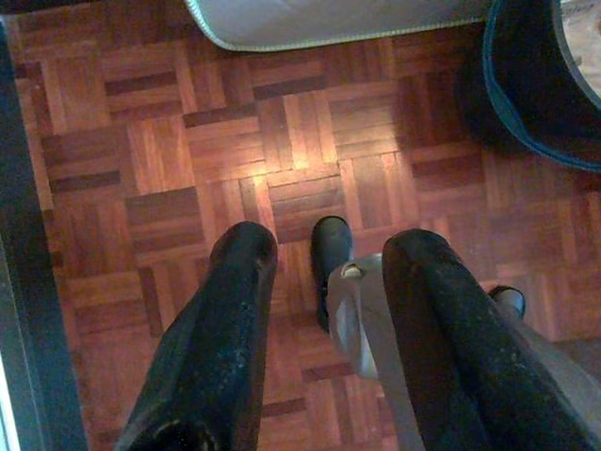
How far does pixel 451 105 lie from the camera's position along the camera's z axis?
631 mm

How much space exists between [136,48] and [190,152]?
0.19m

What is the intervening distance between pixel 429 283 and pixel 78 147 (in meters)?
0.70

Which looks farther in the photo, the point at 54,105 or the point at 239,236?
the point at 54,105

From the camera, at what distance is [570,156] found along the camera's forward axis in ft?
1.57

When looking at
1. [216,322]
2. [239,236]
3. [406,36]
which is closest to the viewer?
[216,322]

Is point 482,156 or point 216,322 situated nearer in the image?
point 216,322

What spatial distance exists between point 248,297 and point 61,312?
0.71 m

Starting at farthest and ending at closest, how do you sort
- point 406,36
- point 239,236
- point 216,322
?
point 406,36 > point 239,236 > point 216,322

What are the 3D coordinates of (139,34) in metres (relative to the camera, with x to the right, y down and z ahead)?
(-0.267, -0.325, 0.619)

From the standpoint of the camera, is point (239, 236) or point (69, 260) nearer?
point (239, 236)

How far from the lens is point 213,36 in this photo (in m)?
0.56

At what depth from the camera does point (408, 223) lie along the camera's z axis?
64.6 centimetres

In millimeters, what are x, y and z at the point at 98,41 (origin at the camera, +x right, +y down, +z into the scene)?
(-336, -313, 620)

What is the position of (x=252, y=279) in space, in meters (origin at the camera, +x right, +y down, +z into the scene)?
(-0.010, 0.009, 0.074)

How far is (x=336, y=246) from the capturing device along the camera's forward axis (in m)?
0.61

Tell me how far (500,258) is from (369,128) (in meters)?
0.32

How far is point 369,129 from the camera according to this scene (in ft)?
2.08

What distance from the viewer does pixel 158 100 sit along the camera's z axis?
0.63m

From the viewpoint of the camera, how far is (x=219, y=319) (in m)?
0.06

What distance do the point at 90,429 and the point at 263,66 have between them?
0.68 metres

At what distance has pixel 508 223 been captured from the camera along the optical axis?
0.65 metres

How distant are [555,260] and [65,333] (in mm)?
846
